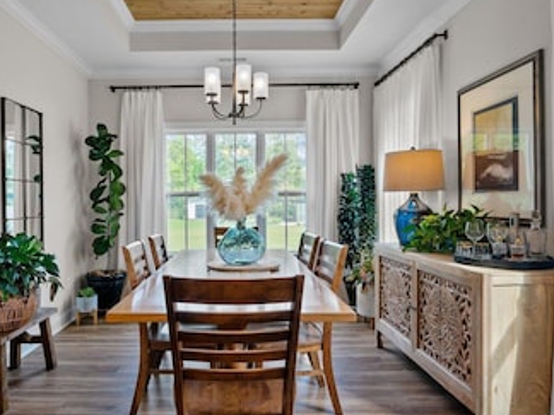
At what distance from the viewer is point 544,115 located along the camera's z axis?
2.78 metres

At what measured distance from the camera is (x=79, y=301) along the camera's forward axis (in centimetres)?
491

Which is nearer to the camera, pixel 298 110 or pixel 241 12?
pixel 241 12

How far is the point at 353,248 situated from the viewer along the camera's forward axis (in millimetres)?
5309

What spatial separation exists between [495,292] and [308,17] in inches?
129

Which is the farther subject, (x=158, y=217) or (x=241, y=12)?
(x=158, y=217)

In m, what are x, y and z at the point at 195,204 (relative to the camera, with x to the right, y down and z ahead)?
(-0.93, -0.04, 5.77)

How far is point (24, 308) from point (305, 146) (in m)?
3.55

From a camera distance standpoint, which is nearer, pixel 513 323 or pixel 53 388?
pixel 513 323

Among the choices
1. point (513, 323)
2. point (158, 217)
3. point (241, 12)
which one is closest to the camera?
point (513, 323)

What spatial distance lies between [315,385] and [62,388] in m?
1.59

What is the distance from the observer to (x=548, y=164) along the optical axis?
9.10 feet

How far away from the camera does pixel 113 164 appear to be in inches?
204

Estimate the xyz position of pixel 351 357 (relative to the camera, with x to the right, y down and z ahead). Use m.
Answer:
(0.53, 1.10, 3.86)

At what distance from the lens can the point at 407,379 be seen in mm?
3414

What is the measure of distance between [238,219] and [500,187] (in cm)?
158

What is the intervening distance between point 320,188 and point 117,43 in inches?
98.8

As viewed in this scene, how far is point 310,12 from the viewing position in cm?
472

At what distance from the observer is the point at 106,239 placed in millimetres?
5163

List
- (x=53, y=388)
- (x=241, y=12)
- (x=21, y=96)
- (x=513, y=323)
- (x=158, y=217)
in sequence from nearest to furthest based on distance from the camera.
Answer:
(x=513, y=323) < (x=53, y=388) < (x=21, y=96) < (x=241, y=12) < (x=158, y=217)

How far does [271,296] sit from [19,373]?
261 cm

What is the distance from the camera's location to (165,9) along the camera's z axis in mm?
4490

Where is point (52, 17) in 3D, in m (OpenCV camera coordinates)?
(-1.76, -1.48, 3.90)
